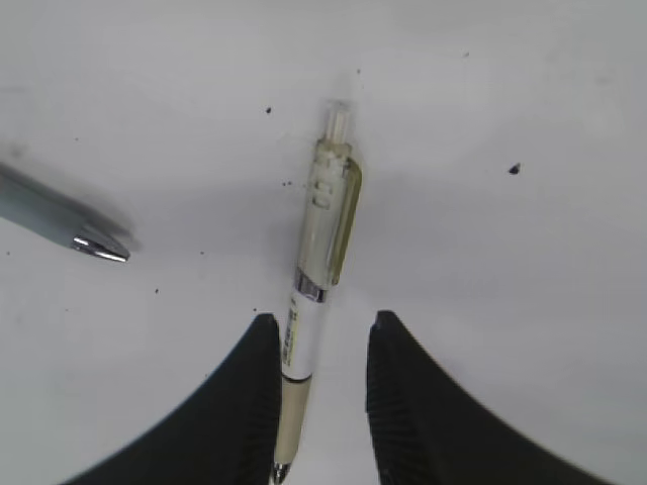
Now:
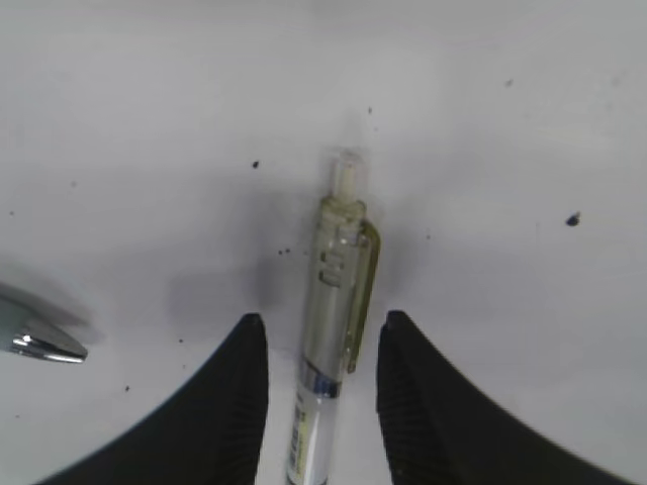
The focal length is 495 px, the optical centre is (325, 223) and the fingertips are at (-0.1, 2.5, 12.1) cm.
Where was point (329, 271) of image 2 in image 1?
[320, 196]
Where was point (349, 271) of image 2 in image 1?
[336, 197]
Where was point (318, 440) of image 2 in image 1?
[307, 337]
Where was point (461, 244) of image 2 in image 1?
[426, 183]
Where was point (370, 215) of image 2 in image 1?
[354, 155]
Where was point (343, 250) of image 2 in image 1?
[332, 179]
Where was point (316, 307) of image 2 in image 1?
[309, 226]
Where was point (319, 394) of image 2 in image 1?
[309, 297]
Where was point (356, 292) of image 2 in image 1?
[341, 217]
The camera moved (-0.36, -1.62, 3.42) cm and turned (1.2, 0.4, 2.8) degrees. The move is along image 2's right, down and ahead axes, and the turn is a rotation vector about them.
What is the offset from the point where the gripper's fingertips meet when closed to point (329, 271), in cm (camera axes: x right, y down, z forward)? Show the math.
Same point in image 1: (320, 196)
Lens distortion: small
Without the rotation = (320, 196) rotated by (-1.2, -0.4, -2.8) degrees = (315, 207)
Shift in y = 207 − 271 = -64 px
Pixels from centre = 207 − 223 = -16 px
Depth = (focal length × move down − pixels from centre × move ahead) ÷ shift = (495 × (-1.62) − (-16) × 3.42) ÷ (-64) = (-801.9 − (-54.72)) ÷ (-64) = -747.18 ÷ (-64) = 11.7 cm
Right of the camera = (x − centre x) × depth ÷ focal length = (329 − 325) × 11.7 ÷ 495 = 0.1 cm
Down from the camera = (y − centre y) × depth ÷ focal length = (271 − 223) × 11.7 ÷ 495 = 1.1 cm
From the fingertips = (right, down, depth) − fingertips = (0.1, 1.1, 11.7) − (-0.1, 2.5, 12.1) = (0.2, -1.4, -0.4) cm
Is that point where the fingertips would close? maybe
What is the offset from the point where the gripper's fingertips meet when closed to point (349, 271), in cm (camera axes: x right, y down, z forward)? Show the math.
Same point in image 1: (336, 197)
Lens distortion: small
Without the rotation = (336, 197) rotated by (-1.2, -0.4, -2.8) degrees = (332, 207)
Shift in y = 207 − 271 = -64 px
Pixels from centre = 207 − 223 = -16 px
Depth = (focal length × move down − pixels from centre × move ahead) ÷ shift = (495 × (-1.62) − (-16) × 3.42) ÷ (-64) = (-801.9 − (-54.72)) ÷ (-64) = -747.18 ÷ (-64) = 11.7 cm
Right of the camera = (x − centre x) × depth ÷ focal length = (349 − 325) × 11.7 ÷ 495 = 0.6 cm
Down from the camera = (y − centre y) × depth ÷ focal length = (271 − 223) × 11.7 ÷ 495 = 1.1 cm
From the fingertips = (right, down, depth) − fingertips = (0.6, 1.1, 11.7) − (-0.1, 2.5, 12.1) = (0.7, -1.4, -0.4) cm
Is that point where the fingertips would close? maybe
